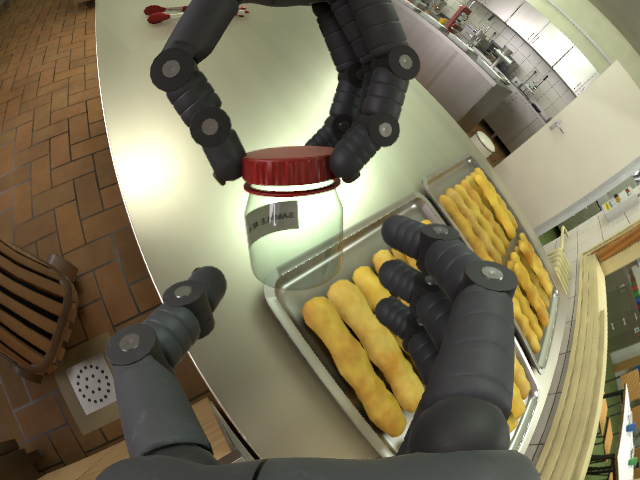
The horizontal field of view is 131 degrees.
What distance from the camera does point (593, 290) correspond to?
0.784 m

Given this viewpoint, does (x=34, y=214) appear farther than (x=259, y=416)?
Yes

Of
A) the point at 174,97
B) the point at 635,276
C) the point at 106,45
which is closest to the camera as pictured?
the point at 174,97

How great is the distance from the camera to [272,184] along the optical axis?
0.120m

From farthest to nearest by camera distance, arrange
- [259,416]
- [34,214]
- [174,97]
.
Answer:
1. [34,214]
2. [259,416]
3. [174,97]

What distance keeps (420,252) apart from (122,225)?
4.033ft

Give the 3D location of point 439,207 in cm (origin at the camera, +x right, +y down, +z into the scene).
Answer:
(20.7, -5.6, 45.5)

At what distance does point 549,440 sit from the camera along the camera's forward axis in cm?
40.5

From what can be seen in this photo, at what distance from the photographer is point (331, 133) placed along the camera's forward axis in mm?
156

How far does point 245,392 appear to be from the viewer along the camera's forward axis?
230 millimetres

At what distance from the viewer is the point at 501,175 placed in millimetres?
2475

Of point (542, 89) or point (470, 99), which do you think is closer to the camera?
point (470, 99)

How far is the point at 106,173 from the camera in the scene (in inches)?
40.32

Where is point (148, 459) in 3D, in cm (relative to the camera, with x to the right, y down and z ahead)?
(-3.1, 4.0, 3.3)

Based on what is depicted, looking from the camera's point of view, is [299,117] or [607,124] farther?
[607,124]

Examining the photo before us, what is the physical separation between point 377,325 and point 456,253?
0.227 metres

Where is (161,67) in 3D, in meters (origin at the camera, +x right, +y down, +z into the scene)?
(-0.070, -0.076, 0.094)

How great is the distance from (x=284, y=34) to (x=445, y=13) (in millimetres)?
5086

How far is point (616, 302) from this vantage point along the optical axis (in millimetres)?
2464

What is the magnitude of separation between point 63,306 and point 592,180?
3548 millimetres

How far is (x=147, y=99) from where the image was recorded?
1.076 feet

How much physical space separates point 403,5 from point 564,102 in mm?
3075

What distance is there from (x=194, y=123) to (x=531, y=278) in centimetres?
70.5
